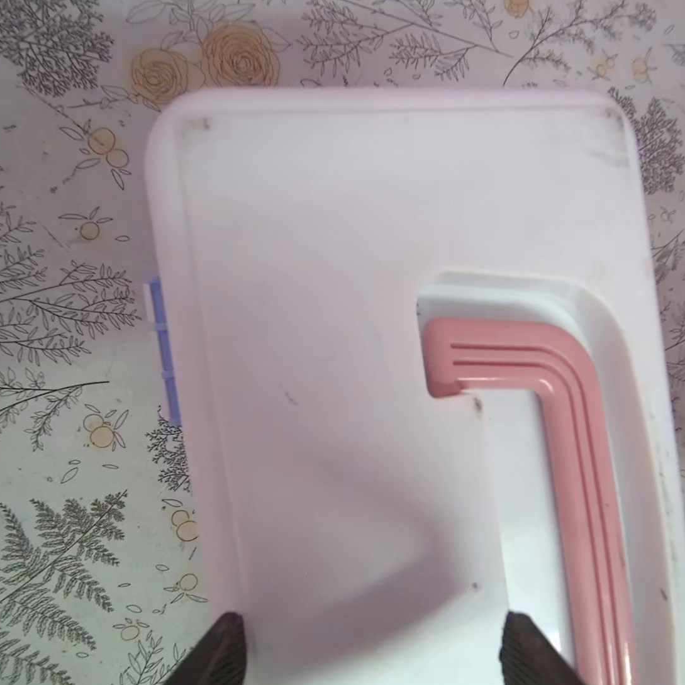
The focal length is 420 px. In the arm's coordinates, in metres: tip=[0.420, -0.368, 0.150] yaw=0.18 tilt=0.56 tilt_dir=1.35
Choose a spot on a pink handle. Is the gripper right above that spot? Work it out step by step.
Pink handle: at (475, 353)
Going straight down, the gripper lands at: (363, 617)
Error right in the picture ≈ 0.031 m
Error up in the picture ≈ 0.062 m
Picture right, in the arm's axes = (cos(yaw), sin(yaw)) = (cos(0.18), sin(0.18)) = (0.984, 0.179)
Picture up, in the arm's axes = (-sin(yaw), cos(yaw)) = (-0.179, 0.984)
Move = error right × picture right + error up × picture up = 0.031 × (0.984, 0.179) + 0.062 × (-0.179, 0.984) = (0.019, 0.067) m
Goal = tip + move = (0.420, -0.368) + (0.019, 0.067) = (0.439, -0.301) m
Length of the move = √(0.019² + 0.067²) = 0.070 m
Lined up (within 0.02 m)? 0.070 ≥ 0.02, so no
